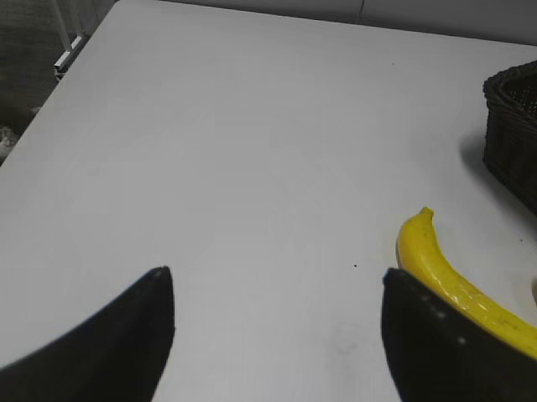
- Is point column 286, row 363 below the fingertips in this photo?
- yes
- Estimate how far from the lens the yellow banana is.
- 0.369 meters
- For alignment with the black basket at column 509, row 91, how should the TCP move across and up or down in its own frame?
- 0.258 meters right; 0.014 meters up
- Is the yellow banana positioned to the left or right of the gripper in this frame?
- right
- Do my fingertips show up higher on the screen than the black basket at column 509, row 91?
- no
